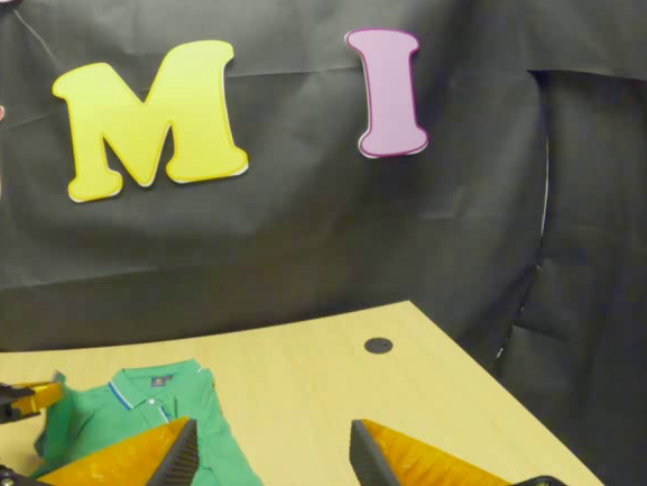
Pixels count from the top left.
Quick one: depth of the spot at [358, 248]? 29.2 inches from the camera.
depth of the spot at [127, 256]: 24.6 inches, roughly.
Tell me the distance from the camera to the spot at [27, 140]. Depth: 19.9 inches.
